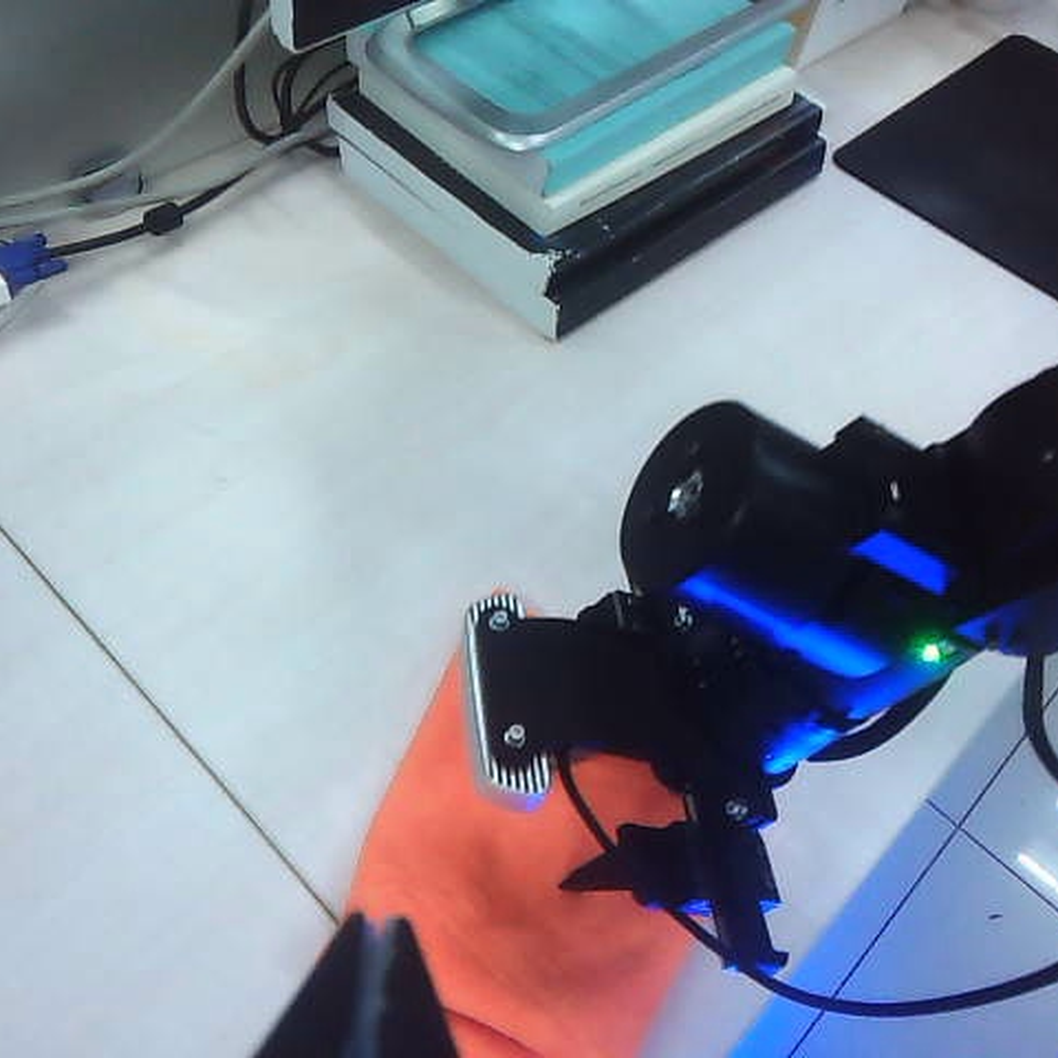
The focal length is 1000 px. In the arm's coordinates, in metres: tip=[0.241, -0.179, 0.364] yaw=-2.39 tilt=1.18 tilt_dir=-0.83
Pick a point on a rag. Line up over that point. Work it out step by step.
Rag: pixel (501, 926)
Spot straight below the gripper: below the picture
Error right in the picture ~ 0.032 m
Error up in the picture ~ 0.100 m
Picture right, in the arm's axes = (cos(yaw), sin(yaw)) = (cos(-2.39), sin(-2.39)) = (-0.731, -0.683)
Picture up, in the arm's axes = (-sin(yaw), cos(yaw)) = (0.683, -0.731)
Move = error right * picture right + error up * picture up = 0.032 * (-0.731, -0.683) + 0.100 * (0.683, -0.731) = (0.045, -0.095) m
Goal = tip + move = (0.241, -0.179) + (0.045, -0.095) = (0.286, -0.274) m
Length of the move = sqrt(0.045**2 + (-0.095)**2) = 0.105 m
Already lined up (within 0.02 m)? 0.105 >= 0.02, so no
